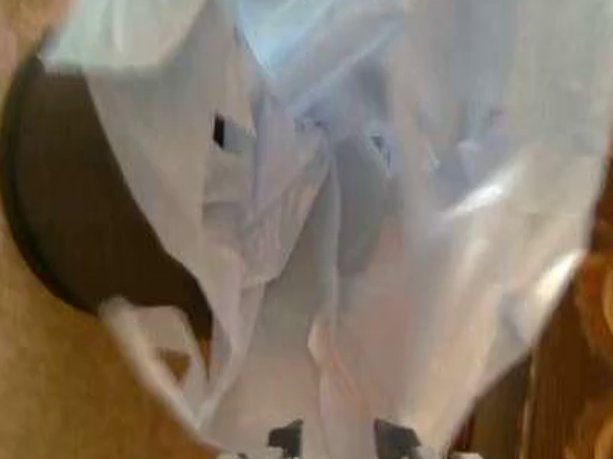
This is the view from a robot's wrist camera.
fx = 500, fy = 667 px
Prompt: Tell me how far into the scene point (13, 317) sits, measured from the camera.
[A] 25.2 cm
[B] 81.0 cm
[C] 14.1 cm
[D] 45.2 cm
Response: D

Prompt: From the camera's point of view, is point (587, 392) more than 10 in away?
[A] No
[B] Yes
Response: B

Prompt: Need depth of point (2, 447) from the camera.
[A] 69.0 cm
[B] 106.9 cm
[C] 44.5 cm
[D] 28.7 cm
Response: C

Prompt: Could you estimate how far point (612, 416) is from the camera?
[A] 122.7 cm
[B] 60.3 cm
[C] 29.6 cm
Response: B

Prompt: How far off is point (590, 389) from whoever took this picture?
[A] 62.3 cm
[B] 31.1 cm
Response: A

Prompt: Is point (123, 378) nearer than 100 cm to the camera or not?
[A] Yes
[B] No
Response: A

